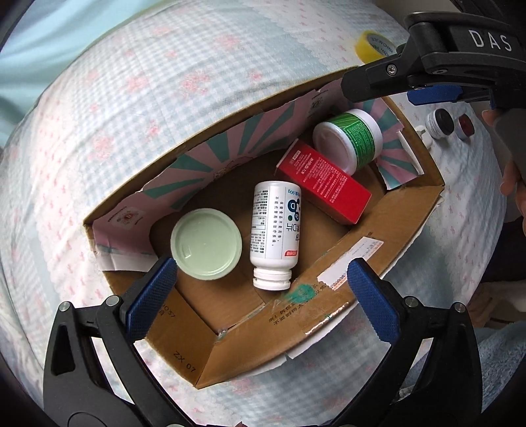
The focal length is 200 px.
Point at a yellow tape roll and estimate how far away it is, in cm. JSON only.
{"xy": [368, 45], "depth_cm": 25.3}
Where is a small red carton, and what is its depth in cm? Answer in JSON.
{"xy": [325, 186], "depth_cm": 20.3}
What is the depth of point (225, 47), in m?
0.265
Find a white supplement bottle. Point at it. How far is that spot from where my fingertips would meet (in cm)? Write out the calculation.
Where the fingertips would meet: at (263, 253), depth ~ 13.1 cm
White supplement bottle: at (274, 236), depth ~ 18.5 cm
Forward = object depth - fingertip depth = 18.5 - 13.1 = 5.4 cm
Right of the fingertips ~ 1.1 cm
Down from the fingertips ~ -0.2 cm
Distance = sqrt(forward**2 + right**2 + down**2) = sqrt(5.4**2 + 1.1**2 + (-0.2)**2) = 5.5 cm
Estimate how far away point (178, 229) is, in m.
0.180
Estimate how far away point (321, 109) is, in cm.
21.6
